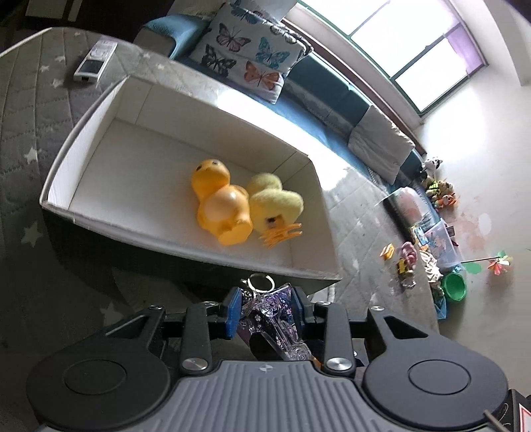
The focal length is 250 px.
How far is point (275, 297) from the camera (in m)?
0.149
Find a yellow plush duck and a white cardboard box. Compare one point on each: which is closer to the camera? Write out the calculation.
Yellow plush duck: pixel (275, 206), depth ≈ 26.4 cm
White cardboard box: pixel (83, 133), depth ≈ 14.5 cm
Compare the depths: 14.5 < 26.4
Answer: white cardboard box
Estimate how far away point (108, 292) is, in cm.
17.0
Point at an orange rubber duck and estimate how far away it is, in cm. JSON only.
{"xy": [219, 203], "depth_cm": 22.7}
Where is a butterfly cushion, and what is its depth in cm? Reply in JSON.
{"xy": [249, 50], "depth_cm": 115.0}
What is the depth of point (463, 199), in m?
1.755
